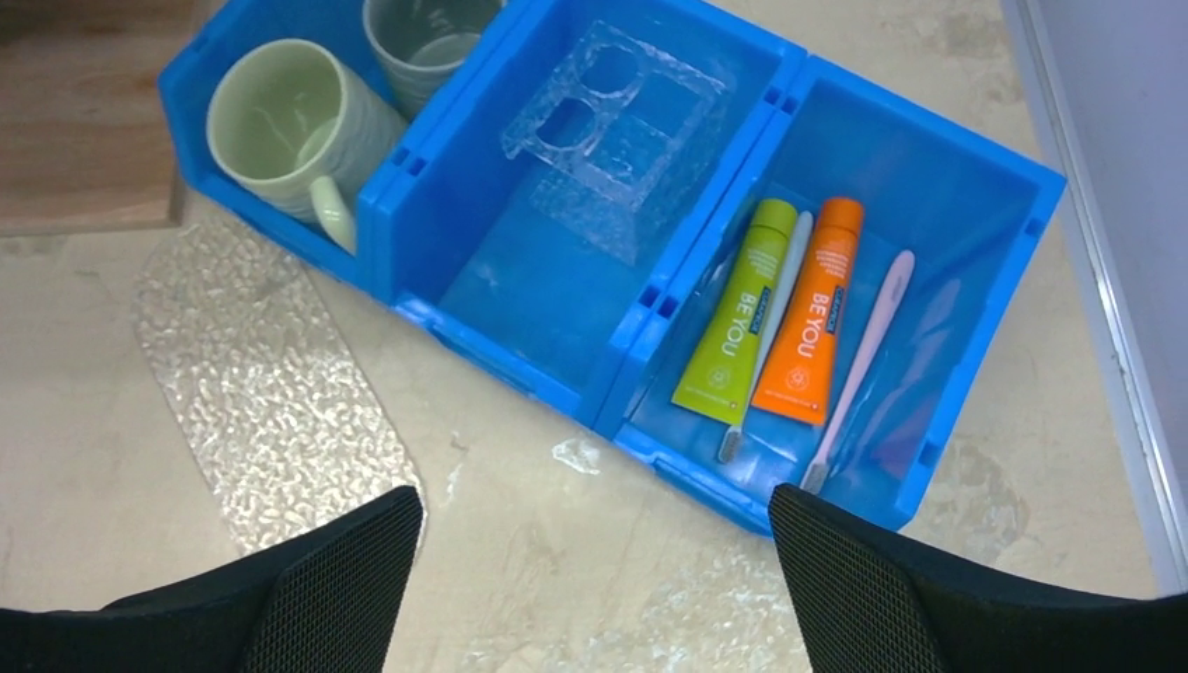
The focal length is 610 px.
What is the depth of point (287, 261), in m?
0.425
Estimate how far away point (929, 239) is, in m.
0.396
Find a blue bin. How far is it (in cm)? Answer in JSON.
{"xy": [534, 295], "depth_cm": 41.6}
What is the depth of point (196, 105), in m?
0.351
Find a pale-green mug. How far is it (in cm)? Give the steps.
Position in the image: (303, 129)
Edge pixels: (267, 201), (347, 67)
Apparent size = √((347 - 267)² + (201 - 67)²) = 156 px
Real size ≈ 8.9 cm
Depth = focal length · real size / apparent size = 610 · 8.9 / 156 = 34.8 cm
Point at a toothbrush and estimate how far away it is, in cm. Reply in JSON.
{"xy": [897, 279], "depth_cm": 40.8}
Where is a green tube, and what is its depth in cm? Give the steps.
Position in the image: (710, 393)
Edge pixels: (705, 415), (784, 203)
Apparent size = √((784 - 705)² + (415 - 203)²) = 226 px
Real size ≈ 14.9 cm
Depth = focal length · real size / apparent size = 610 · 14.9 / 226 = 40.2 cm
